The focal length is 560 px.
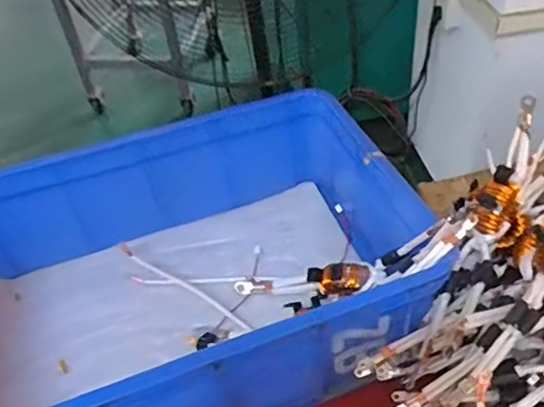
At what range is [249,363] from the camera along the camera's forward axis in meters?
0.613

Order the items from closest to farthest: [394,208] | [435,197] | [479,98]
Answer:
[394,208]
[435,197]
[479,98]

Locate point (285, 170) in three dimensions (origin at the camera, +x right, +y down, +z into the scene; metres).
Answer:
(0.026, -0.055, 0.981)

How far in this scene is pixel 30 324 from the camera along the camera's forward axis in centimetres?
83.6

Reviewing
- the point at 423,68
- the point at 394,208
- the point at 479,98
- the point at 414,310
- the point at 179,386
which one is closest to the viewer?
the point at 179,386

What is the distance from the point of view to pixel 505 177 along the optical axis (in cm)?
67.6

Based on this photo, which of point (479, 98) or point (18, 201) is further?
point (479, 98)

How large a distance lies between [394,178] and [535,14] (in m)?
0.749

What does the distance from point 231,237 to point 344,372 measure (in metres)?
0.330

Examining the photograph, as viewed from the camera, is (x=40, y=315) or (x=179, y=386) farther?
(x=40, y=315)

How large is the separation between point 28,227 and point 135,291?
177 millimetres

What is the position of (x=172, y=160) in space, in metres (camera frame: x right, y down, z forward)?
(-0.149, -0.063, 0.893)

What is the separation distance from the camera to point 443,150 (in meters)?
1.719

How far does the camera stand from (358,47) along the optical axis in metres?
2.075

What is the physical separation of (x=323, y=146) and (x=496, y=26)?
25.51 inches

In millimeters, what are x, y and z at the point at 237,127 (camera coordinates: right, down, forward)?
(-51, -115, 893)

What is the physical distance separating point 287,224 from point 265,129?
15.9 cm

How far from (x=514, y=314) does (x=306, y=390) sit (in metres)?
0.284

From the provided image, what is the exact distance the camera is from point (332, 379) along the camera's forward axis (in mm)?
710

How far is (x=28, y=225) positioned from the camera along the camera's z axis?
2.851 feet

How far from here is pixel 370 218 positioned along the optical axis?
2.922ft

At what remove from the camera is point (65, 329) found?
0.838 metres

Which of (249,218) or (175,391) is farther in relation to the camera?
(249,218)
